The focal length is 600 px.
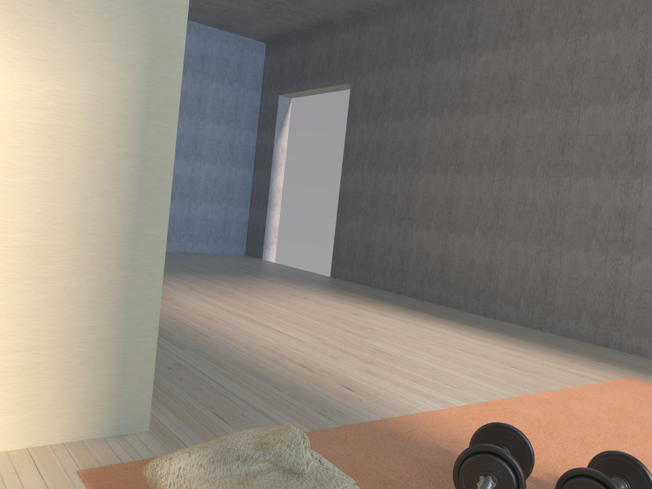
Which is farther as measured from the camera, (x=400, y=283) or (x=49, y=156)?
(x=400, y=283)

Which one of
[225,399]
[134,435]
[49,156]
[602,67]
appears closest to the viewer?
[49,156]

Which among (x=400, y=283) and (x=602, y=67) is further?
(x=400, y=283)

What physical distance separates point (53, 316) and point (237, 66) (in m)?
6.44

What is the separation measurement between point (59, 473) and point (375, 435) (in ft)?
3.07

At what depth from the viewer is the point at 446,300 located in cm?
508

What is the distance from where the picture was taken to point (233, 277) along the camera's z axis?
18.0 feet

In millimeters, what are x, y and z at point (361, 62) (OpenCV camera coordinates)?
(366, -1874, 6160)

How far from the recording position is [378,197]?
5.85 metres

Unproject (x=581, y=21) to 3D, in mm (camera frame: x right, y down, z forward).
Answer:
(1806, -1570, 4202)

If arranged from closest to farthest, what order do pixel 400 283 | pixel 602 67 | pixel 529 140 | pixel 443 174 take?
pixel 602 67 → pixel 529 140 → pixel 443 174 → pixel 400 283

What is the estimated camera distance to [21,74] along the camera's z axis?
1.49m

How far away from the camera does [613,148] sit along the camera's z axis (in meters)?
3.98

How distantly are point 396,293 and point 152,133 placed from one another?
411 cm

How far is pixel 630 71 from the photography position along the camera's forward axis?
3.91 m

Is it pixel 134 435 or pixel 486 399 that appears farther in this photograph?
pixel 486 399

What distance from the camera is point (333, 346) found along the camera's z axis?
10.3 ft

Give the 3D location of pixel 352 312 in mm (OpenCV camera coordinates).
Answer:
(186, 486, 4269)

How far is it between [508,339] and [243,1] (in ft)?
14.5

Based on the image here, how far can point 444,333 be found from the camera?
12.6 feet

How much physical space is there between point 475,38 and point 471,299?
2.16 m

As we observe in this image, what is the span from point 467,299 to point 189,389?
3.16m

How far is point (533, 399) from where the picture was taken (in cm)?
255
